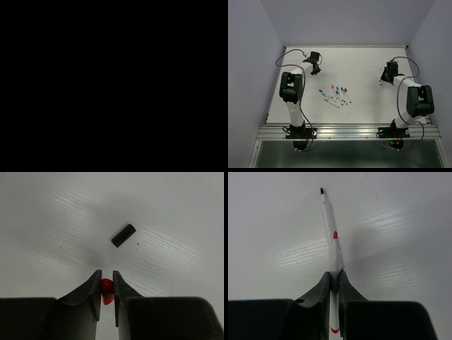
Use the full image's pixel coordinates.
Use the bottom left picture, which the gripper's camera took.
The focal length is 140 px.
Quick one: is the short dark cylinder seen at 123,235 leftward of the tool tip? no
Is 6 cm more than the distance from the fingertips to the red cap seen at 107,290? yes
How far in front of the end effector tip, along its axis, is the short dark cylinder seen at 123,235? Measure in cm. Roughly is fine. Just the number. 4
